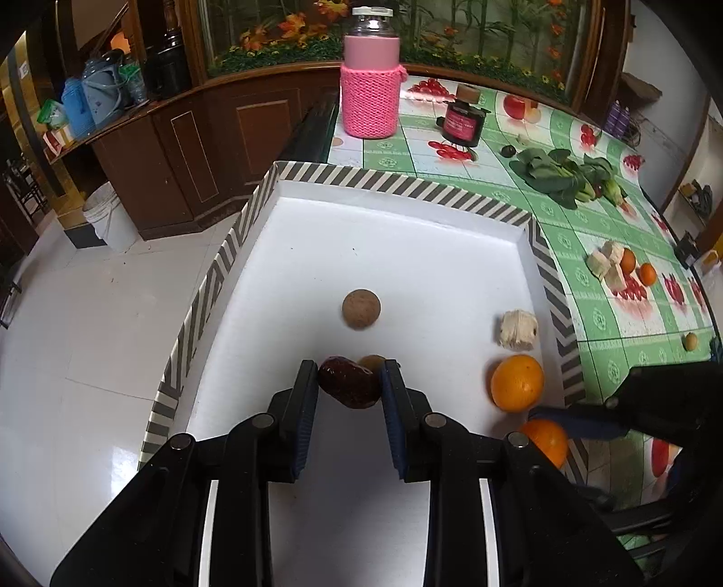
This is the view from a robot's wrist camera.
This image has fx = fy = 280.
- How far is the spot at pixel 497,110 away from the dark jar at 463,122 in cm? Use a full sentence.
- The vector from the spot at pixel 497,110 to the dark jar at 463,122 has a length of 18.9 centimetres.
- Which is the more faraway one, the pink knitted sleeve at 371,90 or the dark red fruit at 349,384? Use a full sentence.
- Between the dark red fruit at 349,384 and the pink knitted sleeve at 371,90, the one that lies farther from the camera is the pink knitted sleeve.
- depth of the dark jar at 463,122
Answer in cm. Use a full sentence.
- The camera depth at the dark jar at 463,122 is 30.5 centimetres.
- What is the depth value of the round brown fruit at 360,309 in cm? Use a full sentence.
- The round brown fruit at 360,309 lies at roughly 15.3 centimetres from the camera.
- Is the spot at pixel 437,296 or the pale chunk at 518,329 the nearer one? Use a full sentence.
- The spot at pixel 437,296 and the pale chunk at 518,329 differ in depth, and the closer of them is the pale chunk at 518,329.
